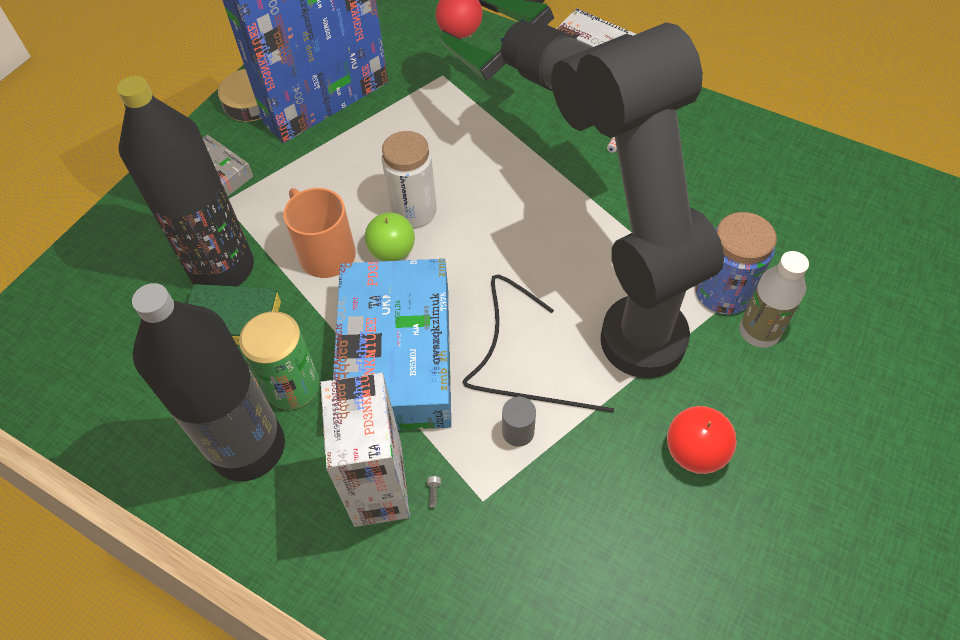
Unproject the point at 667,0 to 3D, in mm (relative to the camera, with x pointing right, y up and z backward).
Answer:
(567, 966, -2461)

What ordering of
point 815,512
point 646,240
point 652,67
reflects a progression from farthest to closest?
point 815,512 > point 646,240 > point 652,67

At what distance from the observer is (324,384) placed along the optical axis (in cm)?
79.7

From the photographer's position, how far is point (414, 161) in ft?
3.33

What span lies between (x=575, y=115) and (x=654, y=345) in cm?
28.2

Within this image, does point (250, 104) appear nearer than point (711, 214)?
No

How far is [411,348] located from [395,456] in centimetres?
17.1

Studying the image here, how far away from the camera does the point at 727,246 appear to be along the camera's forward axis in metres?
0.94

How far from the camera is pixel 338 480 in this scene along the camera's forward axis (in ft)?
2.56

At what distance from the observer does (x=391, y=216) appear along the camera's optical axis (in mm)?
1054

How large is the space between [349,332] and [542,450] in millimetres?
264

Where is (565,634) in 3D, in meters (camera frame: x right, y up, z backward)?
(0.087, -0.321, -0.832)

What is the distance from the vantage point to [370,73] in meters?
1.24

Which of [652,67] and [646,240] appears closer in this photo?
[652,67]

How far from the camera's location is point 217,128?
4.036ft

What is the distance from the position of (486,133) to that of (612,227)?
9.82 inches

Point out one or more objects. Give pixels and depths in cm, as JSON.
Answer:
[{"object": "can", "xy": [279, 359], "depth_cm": 87.6}, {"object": "mug", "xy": [314, 218], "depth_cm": 108.4}]

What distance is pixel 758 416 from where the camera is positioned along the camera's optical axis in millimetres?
956
